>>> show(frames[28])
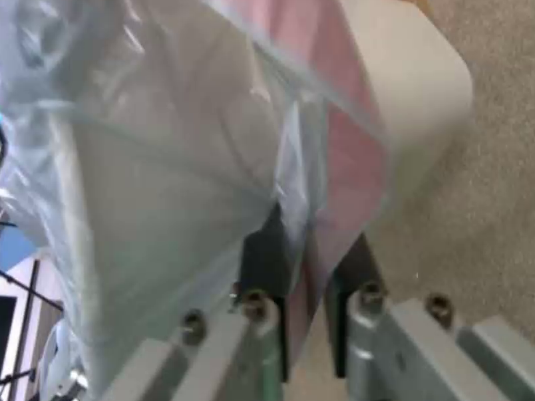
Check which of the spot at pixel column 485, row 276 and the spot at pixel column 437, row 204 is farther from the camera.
The spot at pixel column 437, row 204
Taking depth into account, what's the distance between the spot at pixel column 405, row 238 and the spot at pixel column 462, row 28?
9.0 in
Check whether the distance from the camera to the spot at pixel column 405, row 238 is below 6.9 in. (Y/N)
N
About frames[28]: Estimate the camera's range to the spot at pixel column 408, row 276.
16.5 in
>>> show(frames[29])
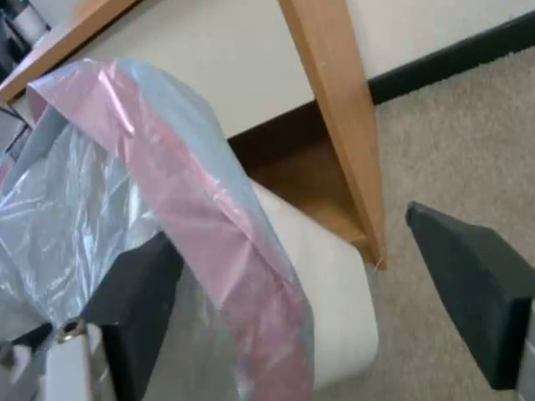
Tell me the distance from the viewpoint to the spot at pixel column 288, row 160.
26.1 in
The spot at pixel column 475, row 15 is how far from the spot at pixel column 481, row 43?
1.8 in
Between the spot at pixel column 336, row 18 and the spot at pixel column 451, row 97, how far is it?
11.9 in
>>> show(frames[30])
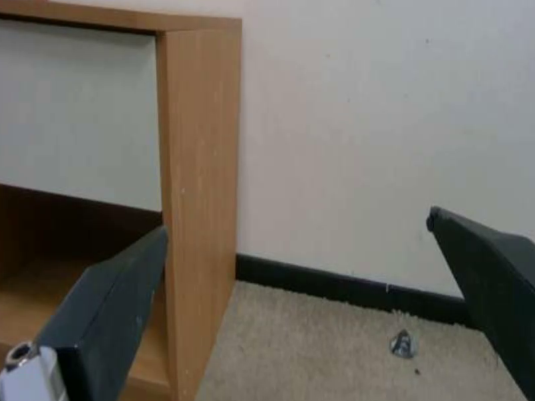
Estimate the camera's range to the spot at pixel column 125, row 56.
13.3 in
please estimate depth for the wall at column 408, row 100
23.9 in
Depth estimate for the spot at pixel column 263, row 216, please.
28.6 in
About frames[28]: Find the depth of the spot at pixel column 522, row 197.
13.2 in
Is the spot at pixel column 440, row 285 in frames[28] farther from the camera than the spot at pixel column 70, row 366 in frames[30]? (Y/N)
Y
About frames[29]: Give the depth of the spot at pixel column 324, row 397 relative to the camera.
18.5 in
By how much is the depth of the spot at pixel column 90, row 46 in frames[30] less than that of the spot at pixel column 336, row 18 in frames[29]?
5.9 in
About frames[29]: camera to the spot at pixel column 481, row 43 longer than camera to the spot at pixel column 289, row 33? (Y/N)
Y
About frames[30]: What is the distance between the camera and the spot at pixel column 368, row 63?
23.6 in
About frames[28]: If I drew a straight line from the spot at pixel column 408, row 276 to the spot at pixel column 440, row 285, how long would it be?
1.7 in
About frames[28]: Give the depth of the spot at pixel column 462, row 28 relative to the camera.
16.8 in
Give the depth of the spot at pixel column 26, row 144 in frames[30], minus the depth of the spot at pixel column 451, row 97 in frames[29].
-9.7 in
